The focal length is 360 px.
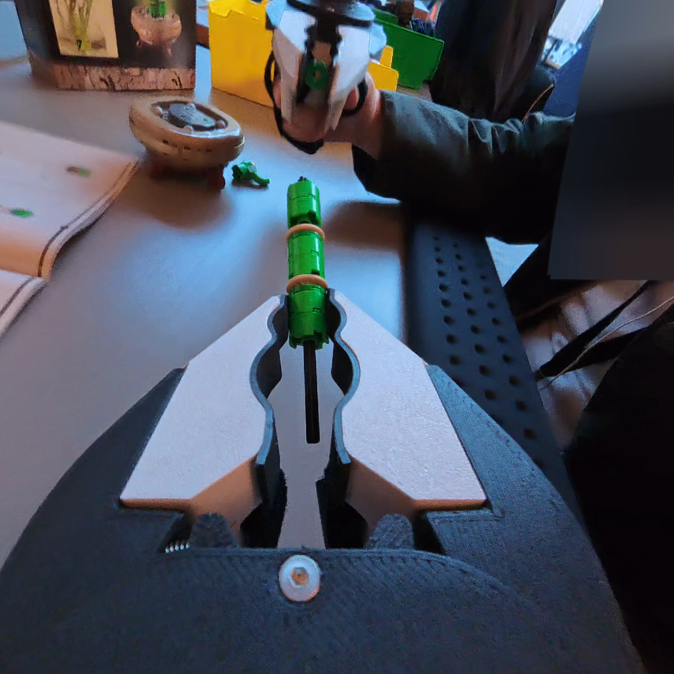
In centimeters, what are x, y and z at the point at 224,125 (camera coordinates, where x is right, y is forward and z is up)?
(-11.2, 33.5, 20.6)

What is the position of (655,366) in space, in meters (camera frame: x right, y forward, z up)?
(0.212, 0.259, -0.019)

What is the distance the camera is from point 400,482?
6.8cm

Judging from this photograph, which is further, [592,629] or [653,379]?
[653,379]

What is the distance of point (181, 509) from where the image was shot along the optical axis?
6.2cm

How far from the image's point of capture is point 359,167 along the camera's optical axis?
412 mm

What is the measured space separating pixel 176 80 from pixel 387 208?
1.162ft

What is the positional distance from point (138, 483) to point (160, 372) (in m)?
0.155

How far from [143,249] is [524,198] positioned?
0.394 m

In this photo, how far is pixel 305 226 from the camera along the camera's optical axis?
151 mm

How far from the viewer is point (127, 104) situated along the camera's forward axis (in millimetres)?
415

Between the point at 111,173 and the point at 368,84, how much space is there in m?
0.252

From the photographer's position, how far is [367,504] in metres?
0.072

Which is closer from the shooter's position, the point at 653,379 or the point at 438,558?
the point at 438,558

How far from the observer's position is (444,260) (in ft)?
1.173

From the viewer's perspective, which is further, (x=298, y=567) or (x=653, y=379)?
(x=653, y=379)

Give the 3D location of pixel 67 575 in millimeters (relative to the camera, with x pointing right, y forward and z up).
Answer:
(-41, 52, -36)

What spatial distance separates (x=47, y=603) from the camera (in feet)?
0.160

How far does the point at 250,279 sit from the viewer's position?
282 mm

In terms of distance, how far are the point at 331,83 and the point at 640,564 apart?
38.2cm
